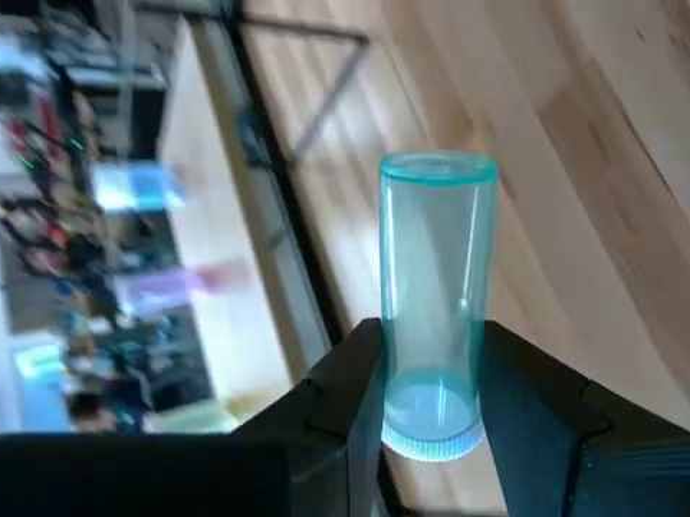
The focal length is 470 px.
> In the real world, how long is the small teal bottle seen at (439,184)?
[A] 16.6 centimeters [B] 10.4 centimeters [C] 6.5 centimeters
[C]
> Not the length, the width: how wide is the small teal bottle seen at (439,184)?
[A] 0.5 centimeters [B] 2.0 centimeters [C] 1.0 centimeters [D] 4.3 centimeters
[B]
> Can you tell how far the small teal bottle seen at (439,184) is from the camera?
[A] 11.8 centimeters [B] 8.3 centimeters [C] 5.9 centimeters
[B]
